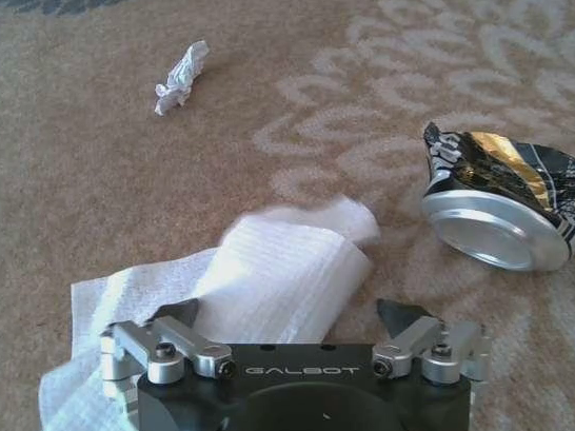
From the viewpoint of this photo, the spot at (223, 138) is 30.5cm away.
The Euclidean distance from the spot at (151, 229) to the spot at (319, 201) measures 11.1cm.
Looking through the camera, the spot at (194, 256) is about 24.6cm away.
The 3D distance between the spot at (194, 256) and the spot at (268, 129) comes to 11.4cm.
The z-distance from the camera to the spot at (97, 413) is 19.8cm.
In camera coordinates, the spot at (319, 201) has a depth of 26.1cm.
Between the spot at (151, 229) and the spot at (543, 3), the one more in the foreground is the spot at (151, 229).
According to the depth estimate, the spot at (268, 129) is 30.5cm from the camera.
